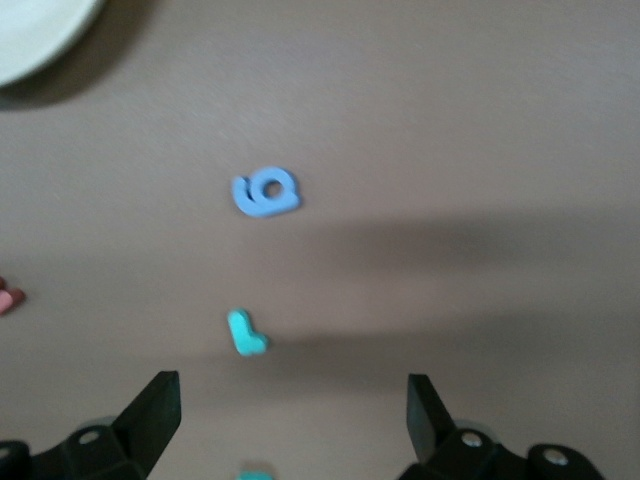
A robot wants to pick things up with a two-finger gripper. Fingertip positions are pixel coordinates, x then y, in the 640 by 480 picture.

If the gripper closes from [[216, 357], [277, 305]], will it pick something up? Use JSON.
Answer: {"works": true}

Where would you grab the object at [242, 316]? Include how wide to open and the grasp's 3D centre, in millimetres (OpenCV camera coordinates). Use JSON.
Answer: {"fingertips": [[222, 350], [270, 314]], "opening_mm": 37, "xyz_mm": [-45, 53, 226]}

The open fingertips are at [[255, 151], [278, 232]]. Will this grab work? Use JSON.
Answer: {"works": true}

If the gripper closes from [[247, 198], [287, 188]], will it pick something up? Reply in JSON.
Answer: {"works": false, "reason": "too_narrow"}

